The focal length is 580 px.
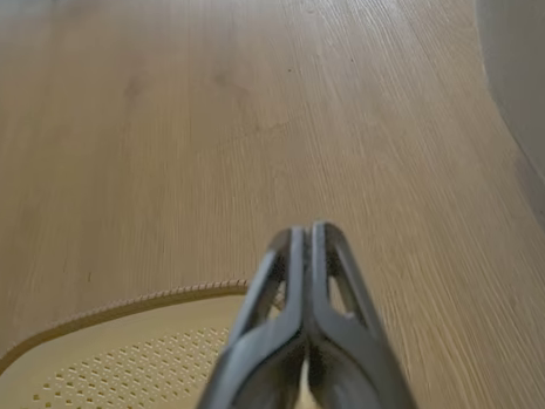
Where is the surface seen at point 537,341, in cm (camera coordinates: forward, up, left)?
(50.7, -11.9, -23.2)

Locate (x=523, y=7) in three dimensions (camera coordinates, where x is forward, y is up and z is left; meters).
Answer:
(0.372, 0.133, -0.170)

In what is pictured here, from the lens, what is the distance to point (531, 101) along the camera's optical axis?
41.3 cm

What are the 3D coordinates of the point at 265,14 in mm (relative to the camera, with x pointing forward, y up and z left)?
(988, 332, 11)

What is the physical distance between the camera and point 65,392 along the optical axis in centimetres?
50.9

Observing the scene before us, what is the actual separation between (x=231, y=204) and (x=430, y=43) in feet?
1.182

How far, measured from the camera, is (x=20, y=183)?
94.4cm

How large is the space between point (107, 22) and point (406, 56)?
67.6cm

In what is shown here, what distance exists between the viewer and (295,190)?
0.719 m

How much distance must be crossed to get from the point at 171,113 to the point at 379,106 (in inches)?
13.30

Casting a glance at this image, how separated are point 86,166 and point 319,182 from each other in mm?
398

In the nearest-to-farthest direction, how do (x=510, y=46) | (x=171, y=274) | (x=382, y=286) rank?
1. (x=510, y=46)
2. (x=382, y=286)
3. (x=171, y=274)

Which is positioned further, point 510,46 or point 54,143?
point 54,143

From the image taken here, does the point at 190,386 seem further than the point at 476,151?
No

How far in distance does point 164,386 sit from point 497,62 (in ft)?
1.283

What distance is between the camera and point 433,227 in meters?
0.615

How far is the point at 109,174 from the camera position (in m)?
0.875

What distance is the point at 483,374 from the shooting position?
50.9 cm

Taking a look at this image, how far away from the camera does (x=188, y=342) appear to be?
47.3cm

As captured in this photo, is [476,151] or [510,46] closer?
[510,46]

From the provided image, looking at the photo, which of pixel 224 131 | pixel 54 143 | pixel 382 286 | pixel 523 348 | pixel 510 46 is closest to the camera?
pixel 510 46

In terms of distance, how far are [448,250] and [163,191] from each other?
398mm

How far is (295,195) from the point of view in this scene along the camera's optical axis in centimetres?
71.4
